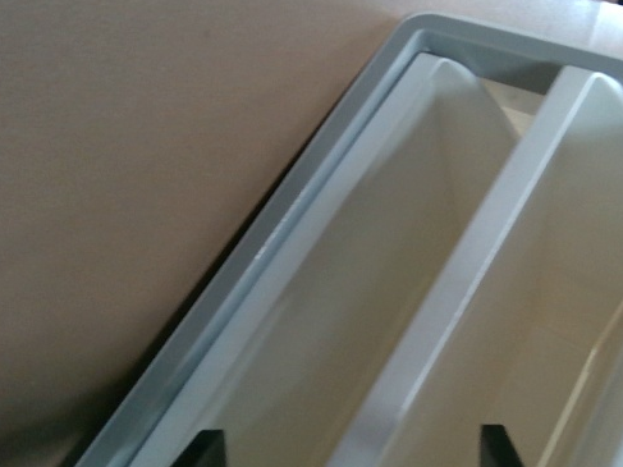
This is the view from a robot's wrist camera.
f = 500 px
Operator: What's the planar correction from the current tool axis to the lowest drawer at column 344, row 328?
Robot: Left: 0.8 cm, up: 2.6 cm
